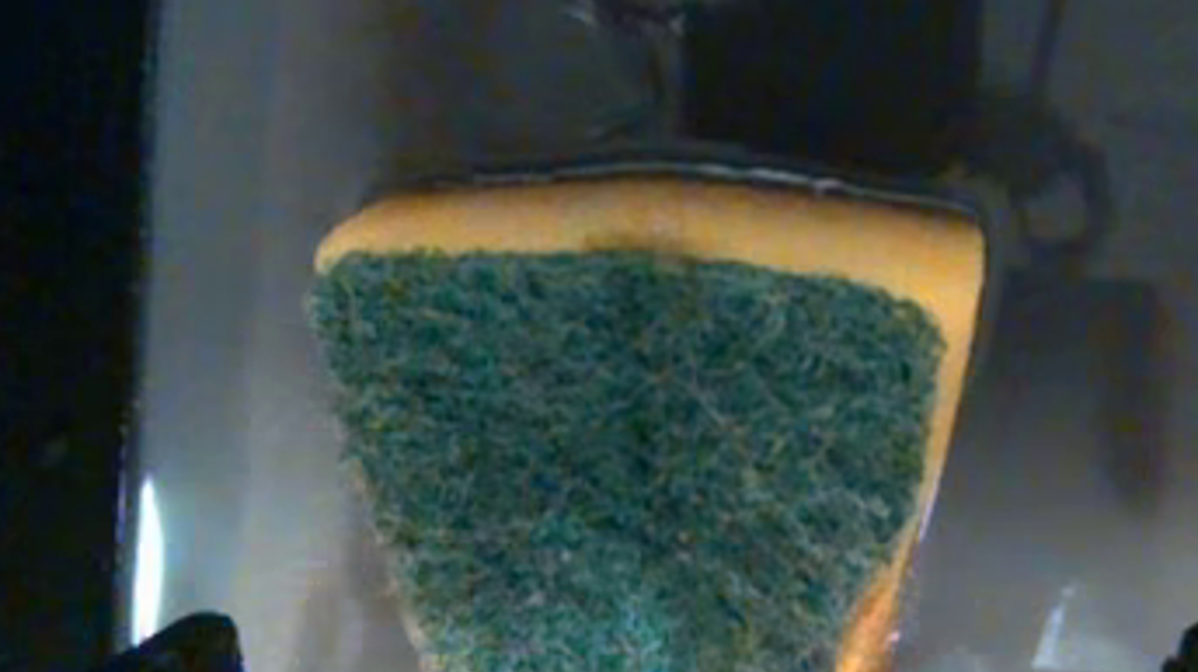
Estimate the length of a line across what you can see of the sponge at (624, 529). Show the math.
Actual span ≈ 4.3 cm
Opposite edges: (377, 529), (917, 529)
Span in the image = 917 − 377 = 540 px
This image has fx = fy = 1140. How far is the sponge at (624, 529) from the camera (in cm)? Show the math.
Distance = focal length × actual span ÷ span in the image = 1140 × 4.3 ÷ 540 = 9.1 cm
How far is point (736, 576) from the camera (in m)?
0.09
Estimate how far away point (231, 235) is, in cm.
11.8
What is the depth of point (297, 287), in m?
0.12
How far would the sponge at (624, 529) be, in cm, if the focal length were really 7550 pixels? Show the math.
Distance = focal length × actual span ÷ span in the image = 7550 × 4.3 ÷ 540 = 60.1 cm
